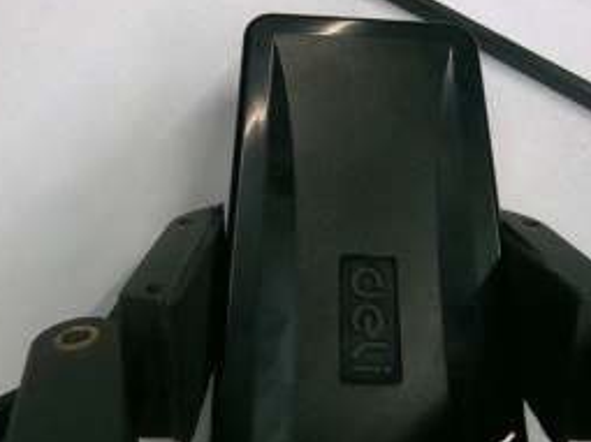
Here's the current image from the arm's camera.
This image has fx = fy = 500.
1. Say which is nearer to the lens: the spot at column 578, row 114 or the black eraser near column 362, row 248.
black eraser near column 362, row 248
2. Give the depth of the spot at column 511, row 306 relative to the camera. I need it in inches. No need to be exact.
3
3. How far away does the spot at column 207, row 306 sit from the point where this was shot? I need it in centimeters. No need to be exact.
8
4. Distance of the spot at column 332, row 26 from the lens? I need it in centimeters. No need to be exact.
9
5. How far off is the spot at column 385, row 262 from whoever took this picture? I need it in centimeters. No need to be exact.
8
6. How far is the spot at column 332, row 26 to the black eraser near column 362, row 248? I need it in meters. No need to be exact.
0.04
